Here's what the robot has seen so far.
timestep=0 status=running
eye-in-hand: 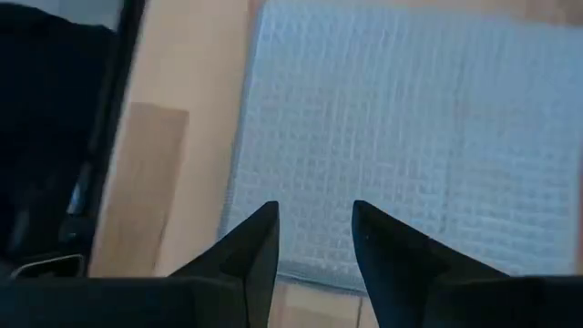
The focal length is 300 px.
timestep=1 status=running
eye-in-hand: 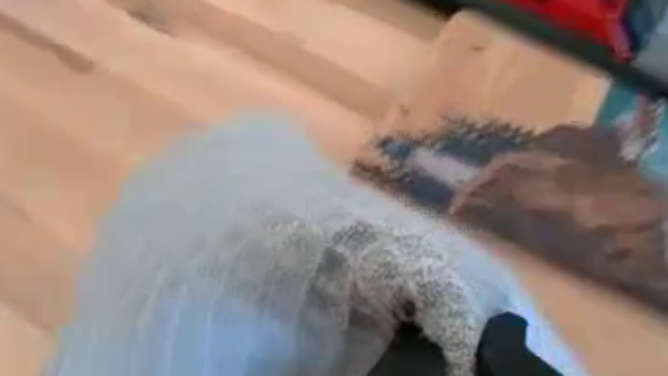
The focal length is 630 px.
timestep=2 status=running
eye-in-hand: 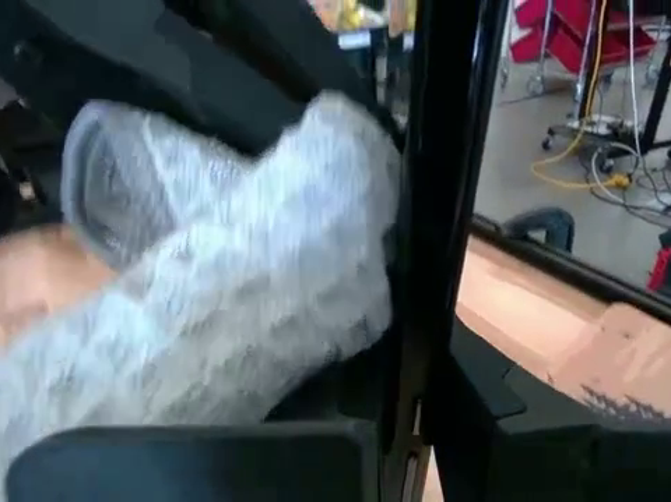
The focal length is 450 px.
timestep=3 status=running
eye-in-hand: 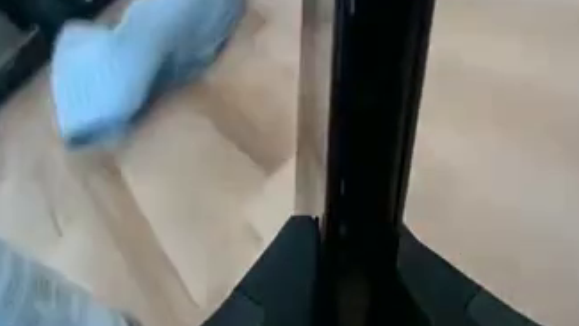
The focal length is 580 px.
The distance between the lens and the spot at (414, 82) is 6.6 centimeters.
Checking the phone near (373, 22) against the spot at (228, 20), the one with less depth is the phone near (373, 22).
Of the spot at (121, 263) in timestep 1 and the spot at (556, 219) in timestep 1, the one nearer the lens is the spot at (121, 263) in timestep 1.
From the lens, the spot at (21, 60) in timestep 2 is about 10.2 centimeters away.
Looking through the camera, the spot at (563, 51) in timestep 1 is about 40.5 centimeters away.
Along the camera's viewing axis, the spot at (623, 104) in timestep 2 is 293.8 centimeters out.
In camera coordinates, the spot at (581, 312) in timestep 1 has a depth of 28.5 centimeters.
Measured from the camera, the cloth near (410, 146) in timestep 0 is 17.3 centimeters away.
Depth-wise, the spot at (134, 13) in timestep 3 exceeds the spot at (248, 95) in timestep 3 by 5.6 centimeters.
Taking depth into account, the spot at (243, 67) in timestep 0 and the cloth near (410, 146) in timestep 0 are 11.3 centimeters apart.
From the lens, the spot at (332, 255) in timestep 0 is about 17.6 centimeters away.
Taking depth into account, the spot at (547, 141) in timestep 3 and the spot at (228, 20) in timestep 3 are 27.6 centimeters apart.
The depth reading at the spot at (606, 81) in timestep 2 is 287.6 centimeters.
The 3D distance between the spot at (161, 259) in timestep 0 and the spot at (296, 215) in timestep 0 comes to 9.1 centimeters.
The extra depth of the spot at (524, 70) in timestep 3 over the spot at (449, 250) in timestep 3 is 3.4 centimeters.
